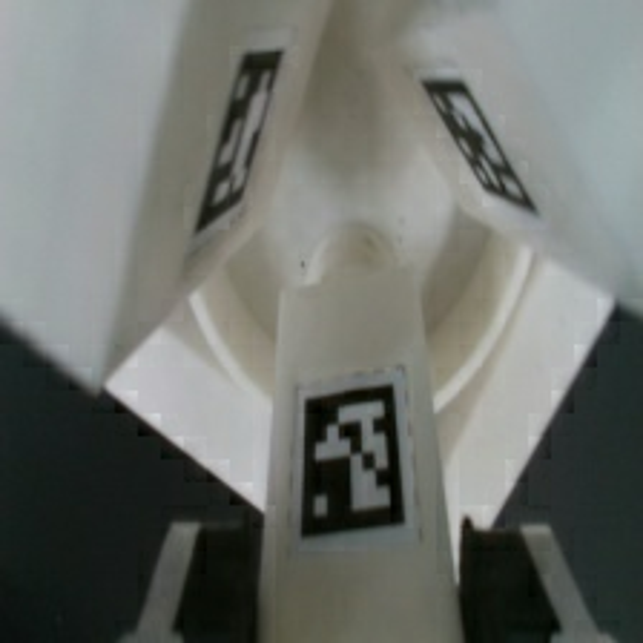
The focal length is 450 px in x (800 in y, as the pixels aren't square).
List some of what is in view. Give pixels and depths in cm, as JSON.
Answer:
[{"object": "round white seat", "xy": [357, 256], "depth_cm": 13.7}, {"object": "white block leg", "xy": [351, 432], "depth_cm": 7.8}]

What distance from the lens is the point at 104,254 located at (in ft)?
0.196

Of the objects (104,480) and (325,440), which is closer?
(325,440)

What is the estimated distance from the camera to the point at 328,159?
137 mm

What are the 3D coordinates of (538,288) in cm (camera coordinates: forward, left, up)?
(12.2, -5.7, 0.4)

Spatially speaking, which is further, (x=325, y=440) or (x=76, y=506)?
(x=76, y=506)

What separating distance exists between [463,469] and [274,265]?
6.9 centimetres

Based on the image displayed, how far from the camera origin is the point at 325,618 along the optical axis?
6.6cm

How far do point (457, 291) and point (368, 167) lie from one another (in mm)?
36

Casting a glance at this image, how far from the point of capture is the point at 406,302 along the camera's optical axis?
0.290 ft

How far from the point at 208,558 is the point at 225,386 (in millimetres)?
67

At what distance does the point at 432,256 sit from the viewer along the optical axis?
0.468 feet

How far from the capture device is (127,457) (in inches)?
7.15

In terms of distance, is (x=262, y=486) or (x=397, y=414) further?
(x=262, y=486)

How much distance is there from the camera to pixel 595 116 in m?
0.052

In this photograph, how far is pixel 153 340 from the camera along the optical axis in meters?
0.131

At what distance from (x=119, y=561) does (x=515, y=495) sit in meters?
0.165

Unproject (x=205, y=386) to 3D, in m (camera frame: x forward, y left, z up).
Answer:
(0.135, 0.036, -0.012)
